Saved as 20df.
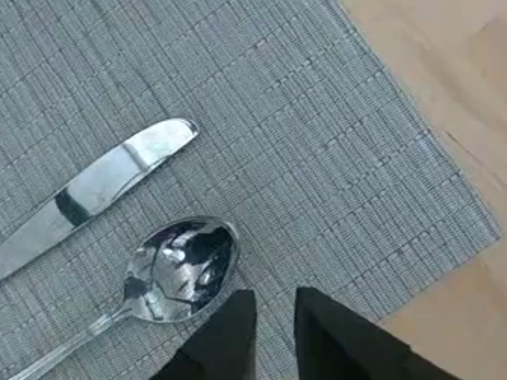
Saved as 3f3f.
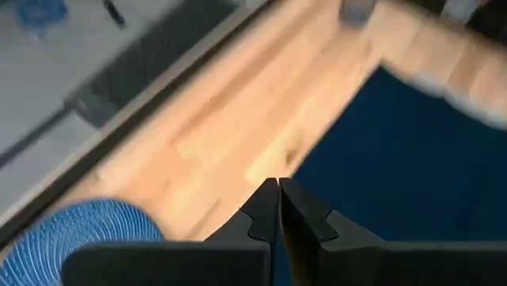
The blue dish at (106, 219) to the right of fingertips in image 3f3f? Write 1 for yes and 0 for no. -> 0
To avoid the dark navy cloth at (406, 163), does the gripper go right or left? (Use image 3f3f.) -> left
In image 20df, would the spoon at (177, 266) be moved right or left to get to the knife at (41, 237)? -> left
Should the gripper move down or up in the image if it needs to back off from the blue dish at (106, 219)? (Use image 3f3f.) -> up
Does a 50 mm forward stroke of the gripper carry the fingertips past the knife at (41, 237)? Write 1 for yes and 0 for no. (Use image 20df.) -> 0
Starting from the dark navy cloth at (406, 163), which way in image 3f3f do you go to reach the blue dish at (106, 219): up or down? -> down
